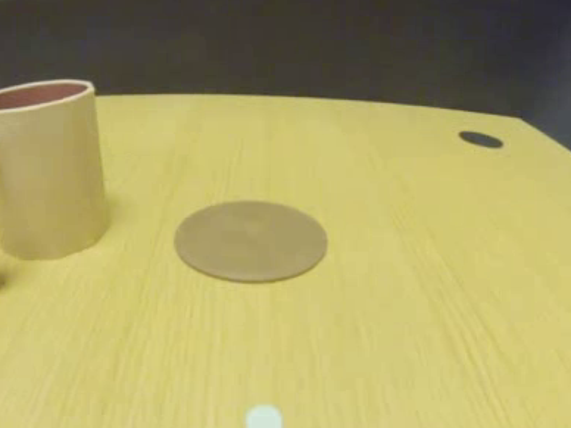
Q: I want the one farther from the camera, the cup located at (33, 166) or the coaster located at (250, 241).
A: The coaster is further.
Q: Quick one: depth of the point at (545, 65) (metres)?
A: Looks like 0.556 metres.
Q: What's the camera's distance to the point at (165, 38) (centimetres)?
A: Looks like 56.3 centimetres.
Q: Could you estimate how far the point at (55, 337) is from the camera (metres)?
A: I'd say 0.192 metres.
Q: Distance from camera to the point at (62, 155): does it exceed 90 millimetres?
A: Yes.
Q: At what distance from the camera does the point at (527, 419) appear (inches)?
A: It's roughly 6.4 inches from the lens.
